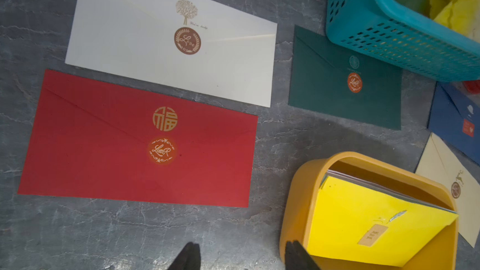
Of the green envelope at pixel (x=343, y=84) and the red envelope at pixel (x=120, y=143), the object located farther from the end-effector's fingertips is the green envelope.
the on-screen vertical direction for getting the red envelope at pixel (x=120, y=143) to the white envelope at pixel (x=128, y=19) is up
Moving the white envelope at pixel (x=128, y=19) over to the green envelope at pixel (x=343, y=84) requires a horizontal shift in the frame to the right.
